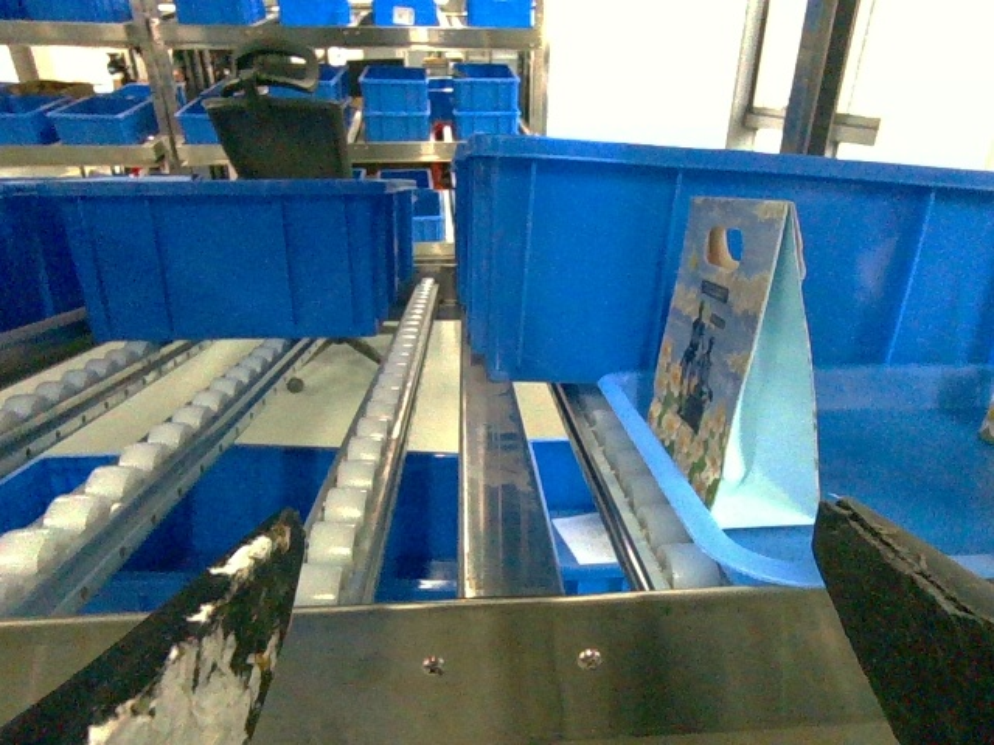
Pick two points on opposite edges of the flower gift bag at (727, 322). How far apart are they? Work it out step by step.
Actual span ≈ 16.4 cm
Endpoints: (721, 199), (738, 526)
Span in the image = √((738 - 721)² + (526 - 199)²) = 327 px
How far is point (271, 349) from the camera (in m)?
0.667
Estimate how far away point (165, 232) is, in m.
0.645
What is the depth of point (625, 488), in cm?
34.1
